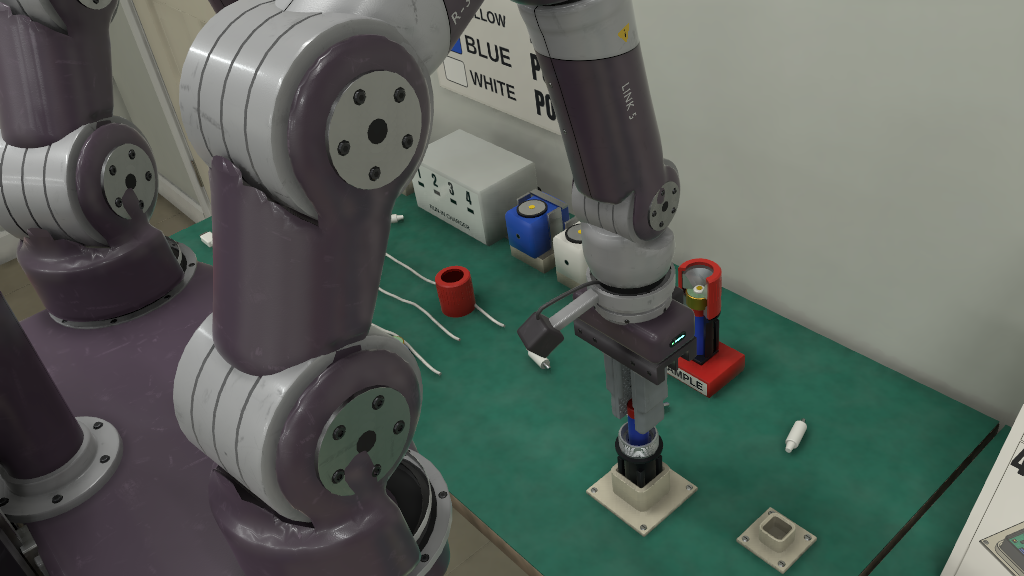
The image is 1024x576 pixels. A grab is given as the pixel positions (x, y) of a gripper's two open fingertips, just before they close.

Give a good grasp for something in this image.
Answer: [[429, 313], [489, 286]]

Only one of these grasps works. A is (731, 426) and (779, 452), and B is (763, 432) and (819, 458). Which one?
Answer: B

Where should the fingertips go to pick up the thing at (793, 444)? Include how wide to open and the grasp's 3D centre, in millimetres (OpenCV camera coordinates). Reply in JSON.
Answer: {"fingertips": [[779, 429], [813, 443]], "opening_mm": 36, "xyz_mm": [282, 147, 895]}

